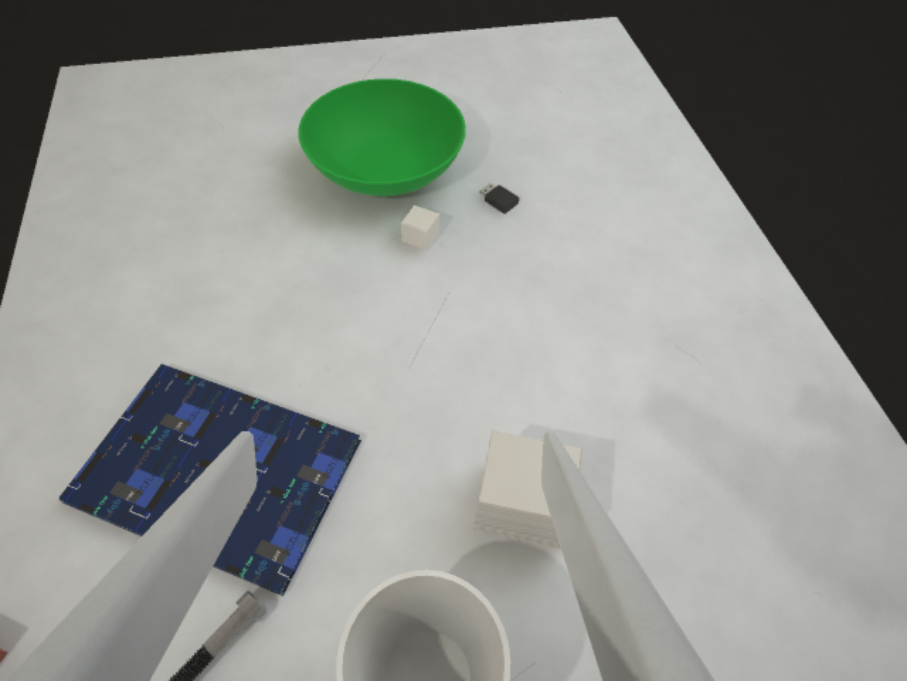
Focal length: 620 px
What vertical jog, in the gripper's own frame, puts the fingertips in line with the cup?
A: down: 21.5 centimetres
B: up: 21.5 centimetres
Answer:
A
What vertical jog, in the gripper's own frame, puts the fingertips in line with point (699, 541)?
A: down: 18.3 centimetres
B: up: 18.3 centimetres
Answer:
A
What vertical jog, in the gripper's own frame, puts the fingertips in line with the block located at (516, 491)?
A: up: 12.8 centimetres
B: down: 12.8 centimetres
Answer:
B
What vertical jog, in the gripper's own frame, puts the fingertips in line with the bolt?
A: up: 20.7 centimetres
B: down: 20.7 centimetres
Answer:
B
